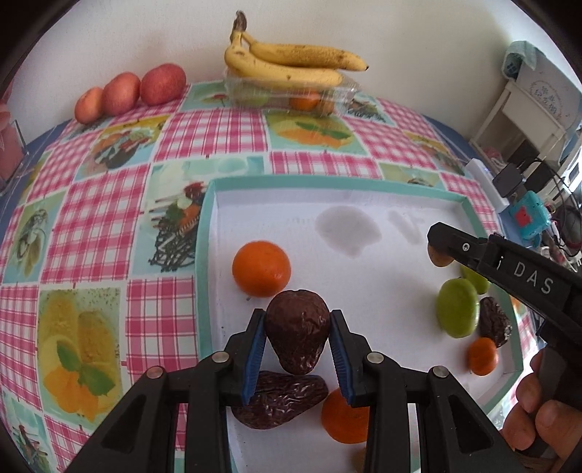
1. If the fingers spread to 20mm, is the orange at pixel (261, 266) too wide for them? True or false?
True.
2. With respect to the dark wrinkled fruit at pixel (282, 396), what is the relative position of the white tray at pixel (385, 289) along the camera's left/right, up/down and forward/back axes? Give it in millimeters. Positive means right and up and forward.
(78, 44, 69)
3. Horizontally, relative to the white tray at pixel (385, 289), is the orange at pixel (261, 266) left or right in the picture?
left
